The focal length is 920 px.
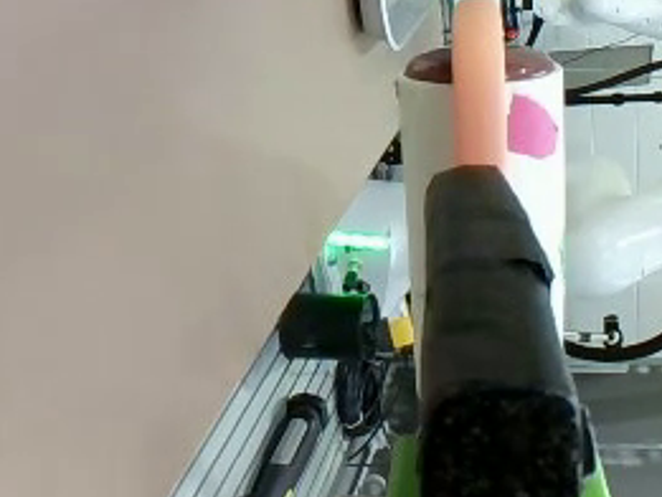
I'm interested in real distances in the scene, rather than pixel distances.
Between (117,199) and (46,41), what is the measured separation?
3.65 inches

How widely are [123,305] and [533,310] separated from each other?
341 mm

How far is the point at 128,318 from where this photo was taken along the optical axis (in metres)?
0.46

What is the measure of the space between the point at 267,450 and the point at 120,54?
0.64m

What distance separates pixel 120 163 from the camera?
44.6cm

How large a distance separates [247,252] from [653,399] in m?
4.03

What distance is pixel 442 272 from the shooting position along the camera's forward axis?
0.488ft

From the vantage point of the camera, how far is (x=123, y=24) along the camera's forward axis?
442 mm

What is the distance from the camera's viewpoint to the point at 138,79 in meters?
0.46

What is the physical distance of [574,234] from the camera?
1.04m

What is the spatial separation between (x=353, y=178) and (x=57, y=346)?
0.47 metres

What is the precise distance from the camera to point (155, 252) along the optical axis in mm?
484

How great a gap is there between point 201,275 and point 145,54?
13.6 cm

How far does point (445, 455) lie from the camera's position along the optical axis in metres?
0.12

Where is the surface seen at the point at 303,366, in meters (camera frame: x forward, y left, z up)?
(1.101, 0.035, -0.142)

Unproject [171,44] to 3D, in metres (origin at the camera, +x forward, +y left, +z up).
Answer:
(0.493, 0.089, 0.111)

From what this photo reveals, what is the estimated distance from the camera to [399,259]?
115.2cm

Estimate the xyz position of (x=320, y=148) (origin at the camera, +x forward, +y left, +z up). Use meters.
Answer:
(0.745, 0.009, 0.081)
